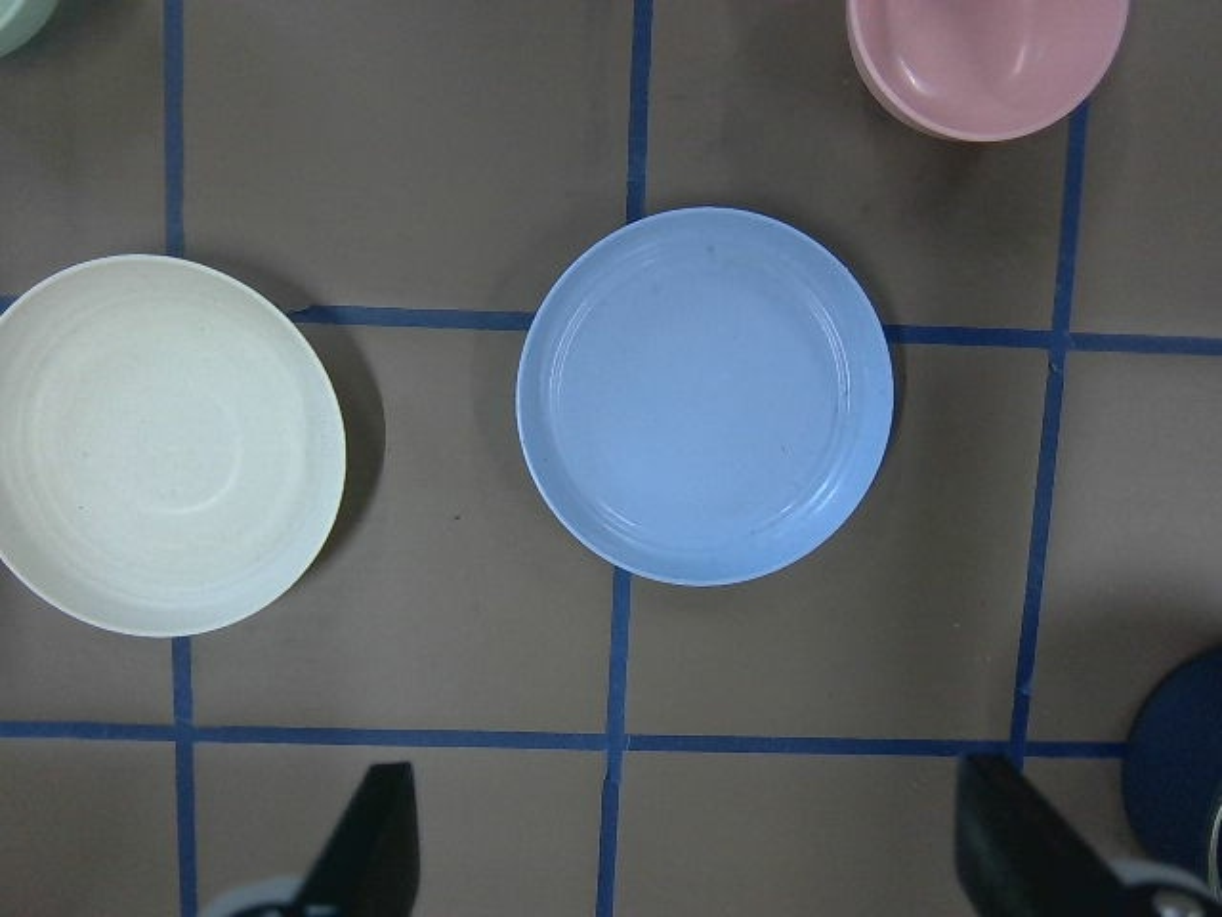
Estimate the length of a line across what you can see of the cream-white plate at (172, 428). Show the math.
Real size ≈ 20.1 cm
Edges: (172, 258), (172, 635)
Size in the image = 635 − 258 = 377 px
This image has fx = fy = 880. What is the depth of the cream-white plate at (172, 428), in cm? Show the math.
Distance = focal length × real size ÷ size in the image = 880 × 20.1 ÷ 377 = 46.9 cm
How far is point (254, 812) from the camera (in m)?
0.517
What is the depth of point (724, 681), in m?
0.518
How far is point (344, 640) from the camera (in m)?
0.506
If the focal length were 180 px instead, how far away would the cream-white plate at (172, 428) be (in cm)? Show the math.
Distance = focal length × real size ÷ size in the image = 180 × 20.1 ÷ 377 = 9.6 cm
